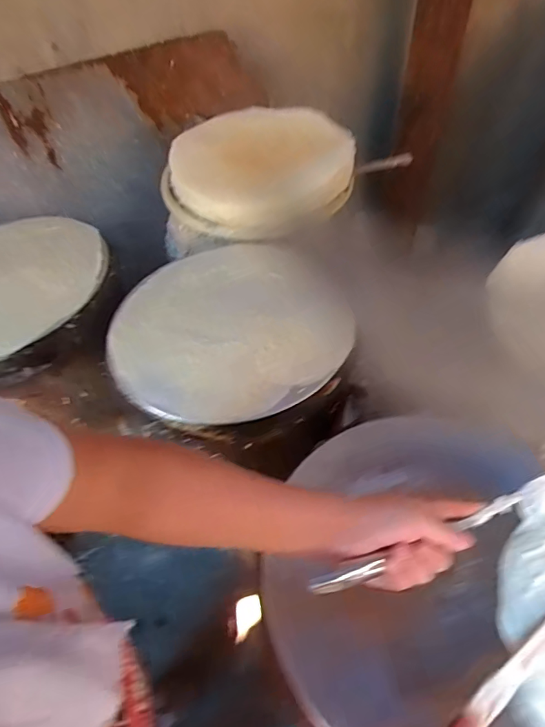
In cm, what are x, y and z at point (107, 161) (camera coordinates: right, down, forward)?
(-41.9, -51.2, 114.8)

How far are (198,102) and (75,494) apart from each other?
1.011 meters

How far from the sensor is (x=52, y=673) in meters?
0.217

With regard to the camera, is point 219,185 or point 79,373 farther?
point 219,185

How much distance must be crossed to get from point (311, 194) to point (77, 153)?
0.644m

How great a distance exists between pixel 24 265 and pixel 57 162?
0.457 m

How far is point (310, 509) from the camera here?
37.6cm

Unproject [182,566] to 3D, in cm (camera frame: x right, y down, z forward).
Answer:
(-25.6, 57.7, 128.6)

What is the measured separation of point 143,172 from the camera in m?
1.168

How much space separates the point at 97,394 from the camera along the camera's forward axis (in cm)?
82.1

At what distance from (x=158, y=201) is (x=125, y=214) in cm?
9.3

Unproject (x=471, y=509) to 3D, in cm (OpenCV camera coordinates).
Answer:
(18.6, 13.7, 42.4)

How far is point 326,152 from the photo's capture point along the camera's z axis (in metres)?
0.876

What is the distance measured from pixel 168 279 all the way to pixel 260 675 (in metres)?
0.994

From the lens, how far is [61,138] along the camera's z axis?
1096mm

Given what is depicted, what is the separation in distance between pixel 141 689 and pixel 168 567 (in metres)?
0.714

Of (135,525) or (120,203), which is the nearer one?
(135,525)

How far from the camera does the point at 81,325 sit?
0.733 metres

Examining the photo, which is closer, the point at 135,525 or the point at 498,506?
the point at 135,525

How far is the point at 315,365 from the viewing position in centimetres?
62.1

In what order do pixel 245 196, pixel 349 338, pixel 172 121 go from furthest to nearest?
pixel 172 121 → pixel 245 196 → pixel 349 338

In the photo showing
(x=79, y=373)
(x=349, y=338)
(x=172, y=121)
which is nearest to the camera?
(x=349, y=338)

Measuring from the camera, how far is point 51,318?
0.715 m
